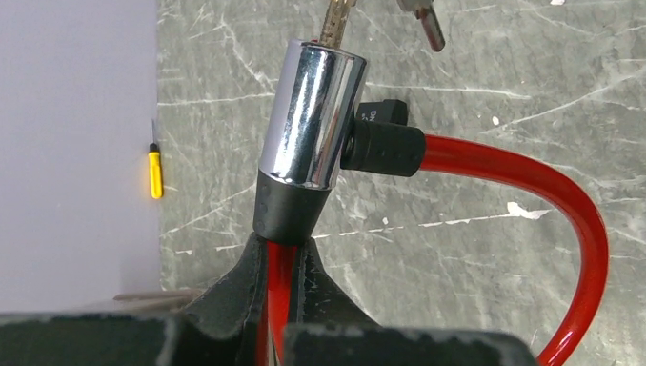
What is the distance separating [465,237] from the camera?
1.248 ft

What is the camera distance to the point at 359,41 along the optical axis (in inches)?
18.75

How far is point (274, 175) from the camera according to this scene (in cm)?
11.9

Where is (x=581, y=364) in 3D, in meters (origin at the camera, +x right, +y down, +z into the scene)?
(0.198, 0.139, 0.316)

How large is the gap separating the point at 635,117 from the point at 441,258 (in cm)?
18.6

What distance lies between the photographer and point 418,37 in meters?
0.429

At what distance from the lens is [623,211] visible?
31.1 centimetres

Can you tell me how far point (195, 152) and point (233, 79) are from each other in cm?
13.5

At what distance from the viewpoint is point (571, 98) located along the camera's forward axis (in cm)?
33.9

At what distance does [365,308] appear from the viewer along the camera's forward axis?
0.439 meters

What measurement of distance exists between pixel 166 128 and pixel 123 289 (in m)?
0.284

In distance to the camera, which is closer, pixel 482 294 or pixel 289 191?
pixel 289 191

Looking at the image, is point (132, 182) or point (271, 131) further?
point (132, 182)

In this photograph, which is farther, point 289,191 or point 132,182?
point 132,182

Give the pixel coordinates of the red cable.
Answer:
(578,202)

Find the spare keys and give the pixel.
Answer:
(417, 3)

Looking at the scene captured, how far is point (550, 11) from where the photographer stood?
0.354 meters

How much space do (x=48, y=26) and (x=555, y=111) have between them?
706 mm

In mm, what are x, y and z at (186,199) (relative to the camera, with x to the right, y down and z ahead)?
(-225, 28, 666)
